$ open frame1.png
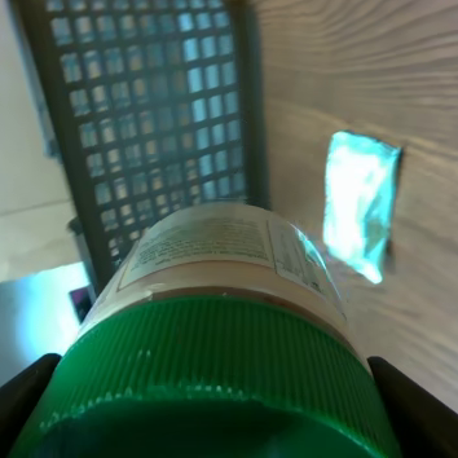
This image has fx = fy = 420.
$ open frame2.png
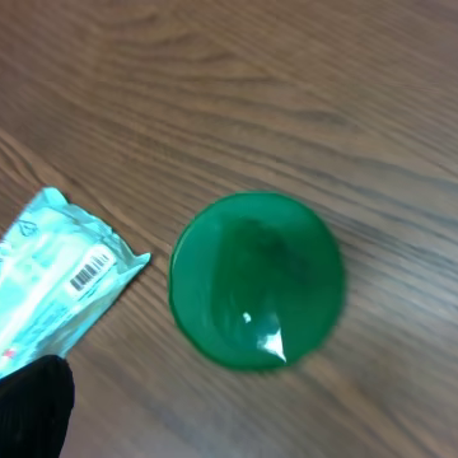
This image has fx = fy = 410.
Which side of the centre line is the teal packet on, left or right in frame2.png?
left
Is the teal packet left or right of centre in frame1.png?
right
